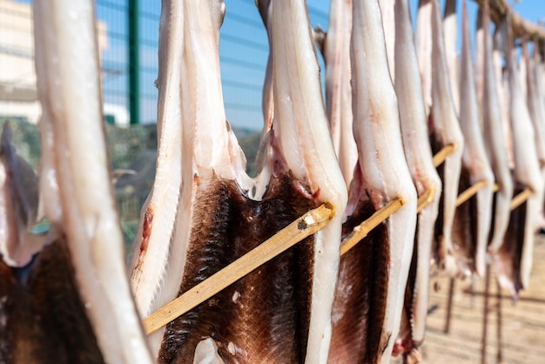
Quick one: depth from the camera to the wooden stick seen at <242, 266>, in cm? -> The camera is 79.7 cm from the wooden stick seen at <242, 266>.
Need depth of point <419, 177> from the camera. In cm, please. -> The depth is 101.4 cm.
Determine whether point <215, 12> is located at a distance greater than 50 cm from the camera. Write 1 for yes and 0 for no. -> 1
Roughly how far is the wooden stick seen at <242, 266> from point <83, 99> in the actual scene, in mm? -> They're about 249 mm apart.
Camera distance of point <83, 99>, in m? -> Roughly 0.613 m from the viewpoint.
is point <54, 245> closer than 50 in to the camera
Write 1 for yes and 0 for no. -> 1
